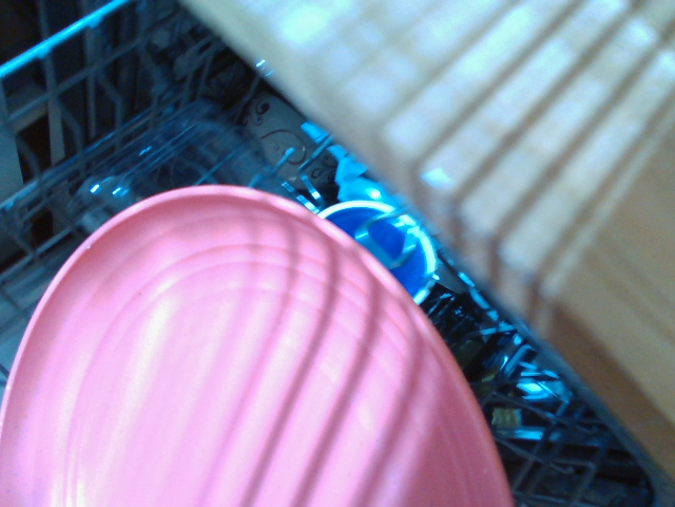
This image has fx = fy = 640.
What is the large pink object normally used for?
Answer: Serving or holding food.
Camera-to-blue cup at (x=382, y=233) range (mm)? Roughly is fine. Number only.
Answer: 411
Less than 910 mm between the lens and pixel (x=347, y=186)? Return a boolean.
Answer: True
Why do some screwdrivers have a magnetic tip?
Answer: The magnet holds a steel screw on the tip so it is easier to put in place.
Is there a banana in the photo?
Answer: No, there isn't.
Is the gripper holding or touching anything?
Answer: No gripper fingers can be seen in the photo, so I can't tell whether it is holding or touching anything.
